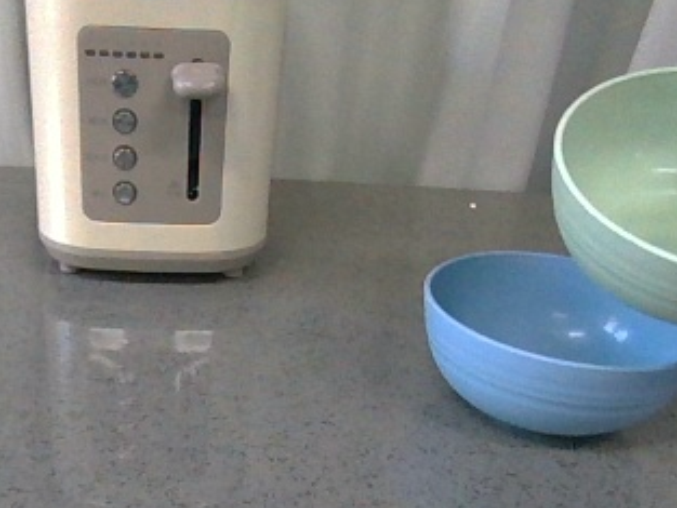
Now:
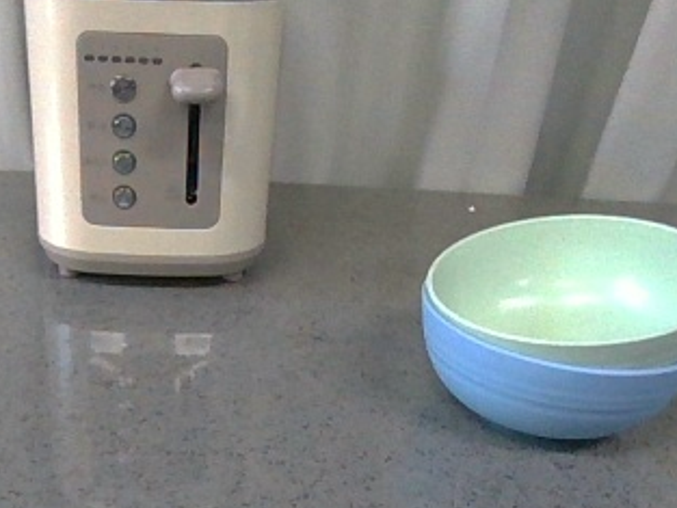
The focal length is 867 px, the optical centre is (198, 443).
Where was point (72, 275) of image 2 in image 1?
[72, 271]
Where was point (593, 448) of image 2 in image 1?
[596, 445]
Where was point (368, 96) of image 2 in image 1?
[369, 92]
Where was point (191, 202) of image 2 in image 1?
[192, 197]
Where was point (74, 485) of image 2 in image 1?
[75, 482]
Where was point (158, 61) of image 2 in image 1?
[160, 56]
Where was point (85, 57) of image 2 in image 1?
[86, 51]
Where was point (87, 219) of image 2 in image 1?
[88, 215]
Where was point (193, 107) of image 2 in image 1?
[195, 102]
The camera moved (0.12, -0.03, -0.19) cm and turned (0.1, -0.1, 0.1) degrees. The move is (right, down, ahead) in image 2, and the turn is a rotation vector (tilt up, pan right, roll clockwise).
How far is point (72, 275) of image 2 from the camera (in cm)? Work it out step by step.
In image 1: (72, 271)
Lens distortion: small
Corrected for the turn = (72, 271) rotated by (-0.1, 0.1, -0.1) degrees = (73, 273)
Shift in y = 273 − 275 = -2 px, too small to triangulate
Depth by eye ≈ 57.6 cm
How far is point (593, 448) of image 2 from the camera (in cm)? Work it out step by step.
In image 1: (596, 445)
Lens distortion: small
Corrected for the turn = (596, 445) rotated by (-0.1, 0.1, -0.1) degrees = (598, 446)
Shift in x = 598 − 593 = 5 px, too small to triangulate
Depth by eye ≈ 41.6 cm
